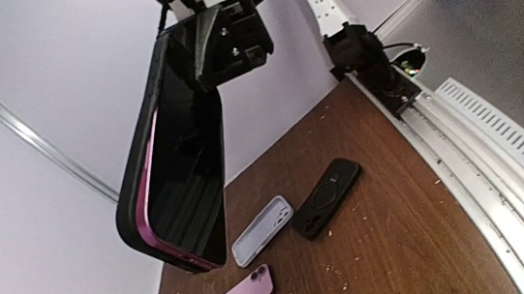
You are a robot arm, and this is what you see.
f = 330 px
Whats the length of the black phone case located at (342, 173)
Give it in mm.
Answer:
150 mm
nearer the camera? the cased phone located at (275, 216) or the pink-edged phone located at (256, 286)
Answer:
The pink-edged phone
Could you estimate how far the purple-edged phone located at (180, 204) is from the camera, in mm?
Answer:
164 mm
